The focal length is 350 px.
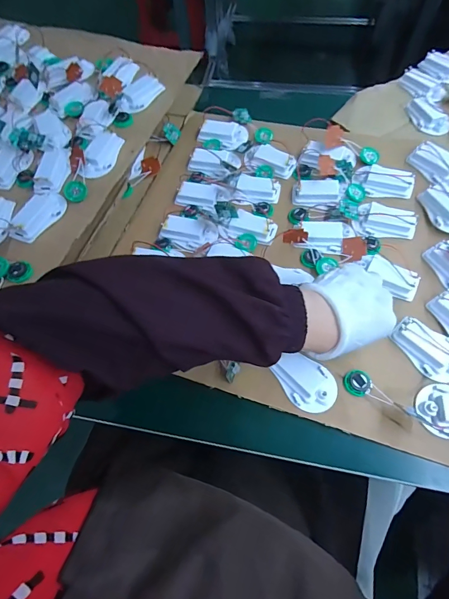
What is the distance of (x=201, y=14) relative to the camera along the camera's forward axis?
1.391 meters

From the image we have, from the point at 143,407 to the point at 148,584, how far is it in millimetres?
166

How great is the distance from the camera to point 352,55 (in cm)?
166.6

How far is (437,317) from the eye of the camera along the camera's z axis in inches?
15.83

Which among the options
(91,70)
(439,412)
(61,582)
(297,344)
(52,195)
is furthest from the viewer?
(91,70)

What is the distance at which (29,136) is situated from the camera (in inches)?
18.52

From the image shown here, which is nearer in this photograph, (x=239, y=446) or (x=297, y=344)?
(x=297, y=344)

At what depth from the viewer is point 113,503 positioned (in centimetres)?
23.4

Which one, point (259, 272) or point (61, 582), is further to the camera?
point (259, 272)

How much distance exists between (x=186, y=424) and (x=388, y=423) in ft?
0.694

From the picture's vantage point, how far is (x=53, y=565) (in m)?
0.188

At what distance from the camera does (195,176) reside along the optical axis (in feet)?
1.718

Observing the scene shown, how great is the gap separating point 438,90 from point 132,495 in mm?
704

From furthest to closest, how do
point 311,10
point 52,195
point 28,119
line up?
point 311,10 > point 28,119 > point 52,195

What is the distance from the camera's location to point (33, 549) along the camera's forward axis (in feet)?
0.615

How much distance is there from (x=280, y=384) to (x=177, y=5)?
52.36 inches

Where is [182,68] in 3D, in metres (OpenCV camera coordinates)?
(-0.067, -0.365, 0.552)

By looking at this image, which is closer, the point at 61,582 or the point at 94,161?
the point at 61,582

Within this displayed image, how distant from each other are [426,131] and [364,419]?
0.445m

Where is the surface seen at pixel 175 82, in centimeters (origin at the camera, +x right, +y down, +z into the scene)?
(-7.6, -33.8, 54.5)

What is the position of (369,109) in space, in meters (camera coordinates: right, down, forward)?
(0.233, -0.305, 0.561)

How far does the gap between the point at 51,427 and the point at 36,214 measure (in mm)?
309

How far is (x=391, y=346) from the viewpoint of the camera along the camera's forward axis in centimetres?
40.1
